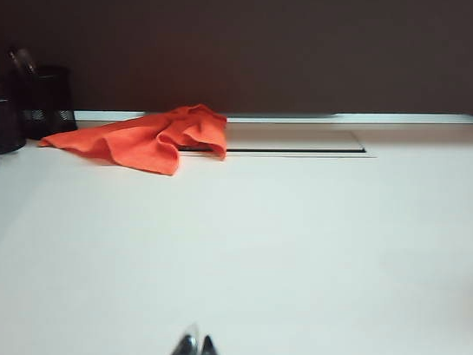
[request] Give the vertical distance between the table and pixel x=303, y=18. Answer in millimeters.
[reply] Approx. 174 mm.
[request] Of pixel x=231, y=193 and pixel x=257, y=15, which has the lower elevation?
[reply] Pixel x=231, y=193.
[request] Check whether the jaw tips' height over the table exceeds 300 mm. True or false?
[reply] False.
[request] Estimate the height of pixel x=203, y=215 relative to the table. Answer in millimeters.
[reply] Approx. 0 mm.
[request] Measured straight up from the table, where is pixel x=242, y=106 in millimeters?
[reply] Approx. 32 mm.
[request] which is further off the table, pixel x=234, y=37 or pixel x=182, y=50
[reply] Pixel x=234, y=37.
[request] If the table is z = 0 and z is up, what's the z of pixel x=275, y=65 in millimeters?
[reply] Approx. 102 mm.
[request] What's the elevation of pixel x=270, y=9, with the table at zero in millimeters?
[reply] Approx. 185 mm.
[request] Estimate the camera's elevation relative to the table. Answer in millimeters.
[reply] Approx. 234 mm.
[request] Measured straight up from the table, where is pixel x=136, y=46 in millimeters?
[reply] Approx. 129 mm.
